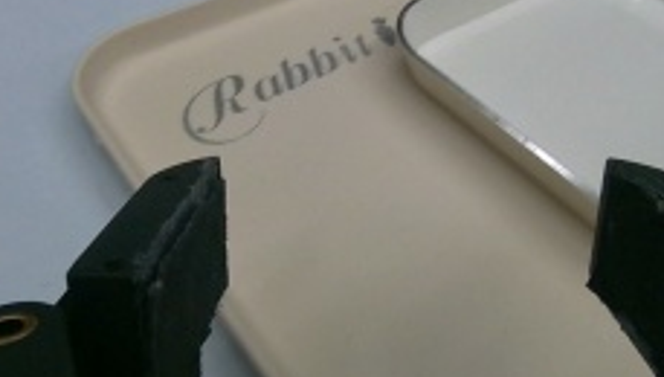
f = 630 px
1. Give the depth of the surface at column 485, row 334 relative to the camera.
The camera is 0.183 metres from the surface at column 485, row 334.
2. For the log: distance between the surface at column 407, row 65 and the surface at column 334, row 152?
0.059 metres or so.
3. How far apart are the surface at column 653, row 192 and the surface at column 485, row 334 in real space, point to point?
My estimate is 0.104 metres.
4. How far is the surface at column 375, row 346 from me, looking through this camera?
That's 0.180 metres.
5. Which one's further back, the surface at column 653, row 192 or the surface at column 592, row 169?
It would be the surface at column 592, row 169.
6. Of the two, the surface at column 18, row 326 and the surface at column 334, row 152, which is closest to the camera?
That's the surface at column 18, row 326.
